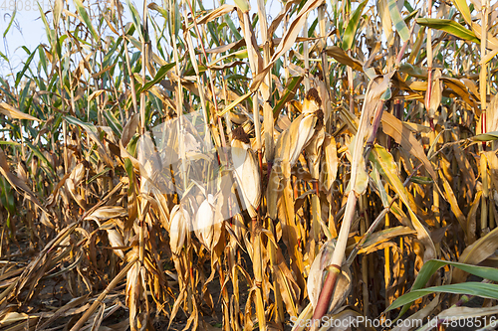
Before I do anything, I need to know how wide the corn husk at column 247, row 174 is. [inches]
I'd estimate 2.6 inches.

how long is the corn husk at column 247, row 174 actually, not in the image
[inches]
It's about 9.8 inches long.

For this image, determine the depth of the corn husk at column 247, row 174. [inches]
That's 38.5 inches.

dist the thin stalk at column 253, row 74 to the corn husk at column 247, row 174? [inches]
It's about 11.0 inches.

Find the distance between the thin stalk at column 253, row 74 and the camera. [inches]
Around 38.3 inches.

